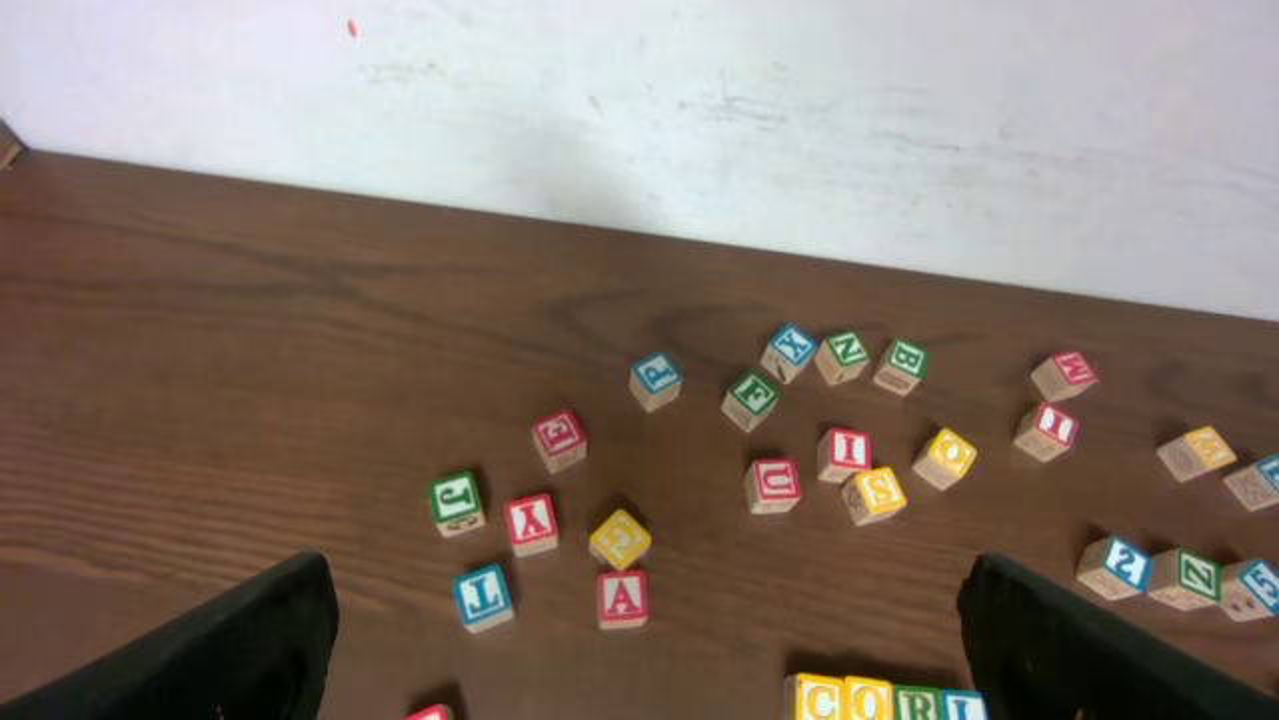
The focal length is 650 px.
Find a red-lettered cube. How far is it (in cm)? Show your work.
Location: (556, 431)
Edge pixels: (548, 416), (571, 462)
Apparent span = sqrt((571 - 548)**2 + (462 - 416)**2) = 51 px
True span ~ 3.7 cm
Depth = focal length * true span / apparent span = 650 * 3.7 / 51 = 47.2 cm
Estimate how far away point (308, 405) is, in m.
0.488
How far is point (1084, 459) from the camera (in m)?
0.527
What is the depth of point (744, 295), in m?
0.580
